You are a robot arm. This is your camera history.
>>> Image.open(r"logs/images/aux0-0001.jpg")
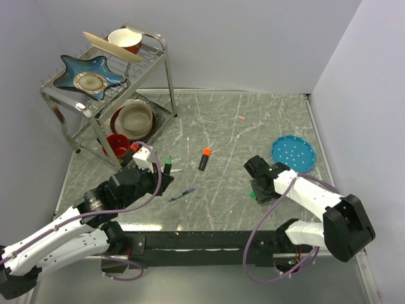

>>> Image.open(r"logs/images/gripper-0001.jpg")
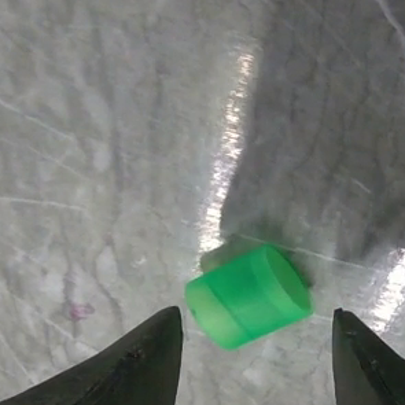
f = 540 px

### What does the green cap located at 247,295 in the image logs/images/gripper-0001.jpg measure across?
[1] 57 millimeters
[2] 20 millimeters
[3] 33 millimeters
3

